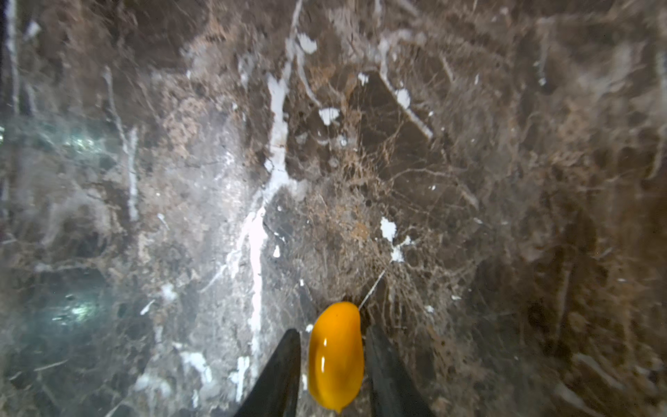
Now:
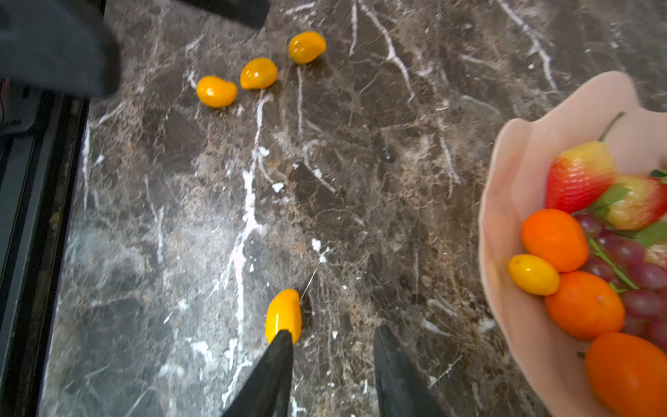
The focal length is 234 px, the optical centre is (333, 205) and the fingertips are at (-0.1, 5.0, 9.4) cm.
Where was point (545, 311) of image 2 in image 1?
out of view
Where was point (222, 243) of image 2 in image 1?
[230, 202]
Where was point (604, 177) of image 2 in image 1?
out of view
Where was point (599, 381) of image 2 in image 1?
out of view
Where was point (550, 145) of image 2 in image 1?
out of view
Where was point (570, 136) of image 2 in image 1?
out of view
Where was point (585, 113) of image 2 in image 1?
out of view
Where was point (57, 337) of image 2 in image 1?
out of view
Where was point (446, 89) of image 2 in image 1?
out of view
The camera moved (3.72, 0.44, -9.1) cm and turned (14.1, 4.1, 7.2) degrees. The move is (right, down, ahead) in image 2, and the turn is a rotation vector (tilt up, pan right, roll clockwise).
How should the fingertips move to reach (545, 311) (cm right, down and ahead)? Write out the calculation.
In image 1: out of view, so can't triangulate
Depth ≈ 17.4 cm
Right of the camera ≈ 15.8 cm
Down from the camera ≈ 7.4 cm
Offset = (right, down, depth) - fingertips = (15.8, 7.4, 17.4) - (-0.1, 5.0, 9.4) = (15.9, 2.4, 8.0) cm
Between the fingers? no
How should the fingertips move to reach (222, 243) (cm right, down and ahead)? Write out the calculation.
In image 1: (230, 202)
Lens distortion: small, but non-square pixels can throw off triangulation
Depth ≈ 20.5 cm
Right of the camera ≈ -9.8 cm
Down from the camera ≈ 3.1 cm
Offset = (right, down, depth) - fingertips = (-9.8, 3.1, 20.5) - (-0.1, 5.0, 9.4) = (-9.7, -1.9, 11.1) cm
Between the fingers? no
